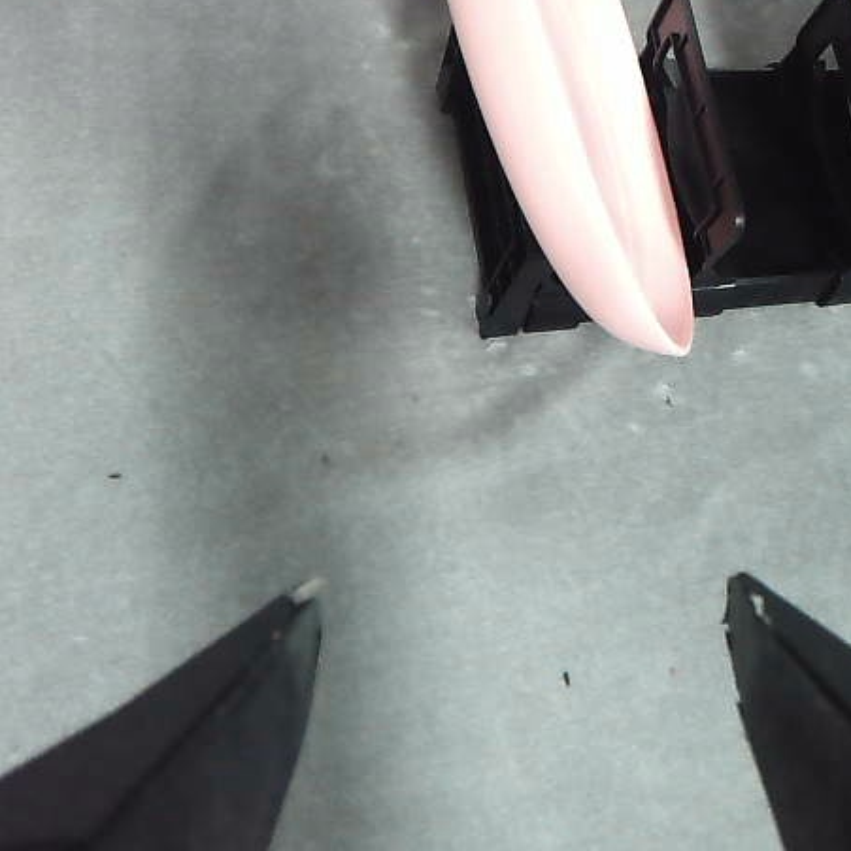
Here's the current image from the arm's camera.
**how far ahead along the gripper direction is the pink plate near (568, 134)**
11.8 centimetres.

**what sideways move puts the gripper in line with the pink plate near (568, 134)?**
Right: 1.0 centimetres.

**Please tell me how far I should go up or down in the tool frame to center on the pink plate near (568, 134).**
Up: 5.8 centimetres.

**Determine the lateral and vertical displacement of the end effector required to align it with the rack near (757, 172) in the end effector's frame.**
Right: 10.7 centimetres, up: 3.0 centimetres.

